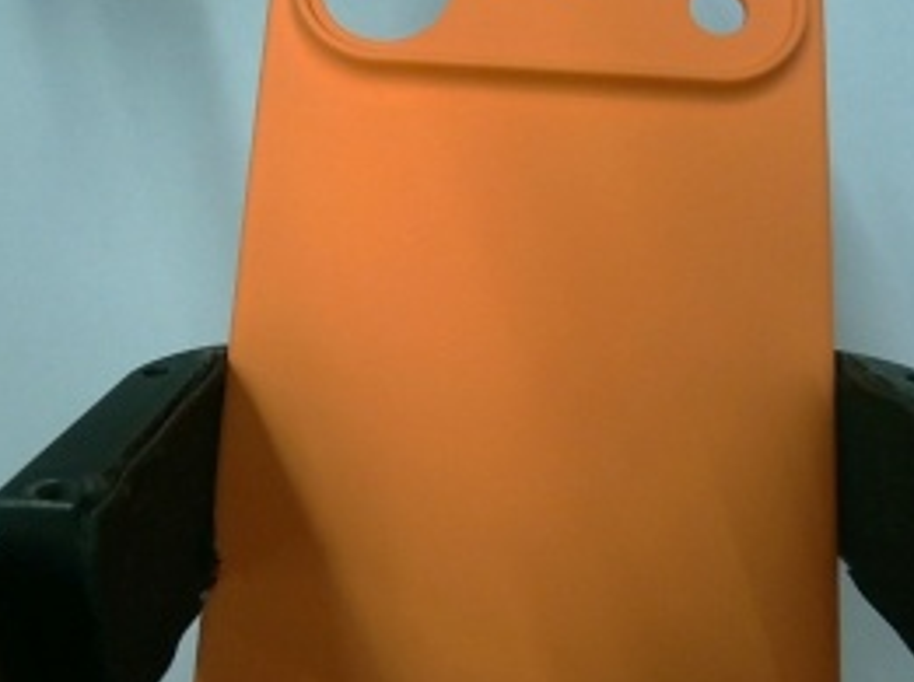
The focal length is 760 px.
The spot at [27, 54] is 0.000m above the tabletop.
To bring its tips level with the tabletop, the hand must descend 0.048m.
